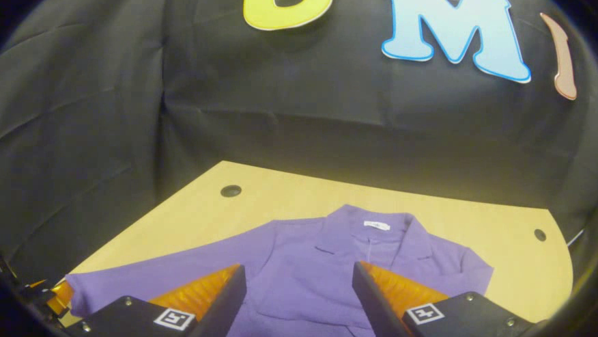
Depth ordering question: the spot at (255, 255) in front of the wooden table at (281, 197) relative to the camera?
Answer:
Yep
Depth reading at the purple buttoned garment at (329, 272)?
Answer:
It's roughly 0.297 metres from the lens.
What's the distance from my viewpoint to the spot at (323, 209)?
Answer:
Its depth is about 0.454 metres.
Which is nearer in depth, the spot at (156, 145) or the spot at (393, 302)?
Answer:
That would be the spot at (393, 302).
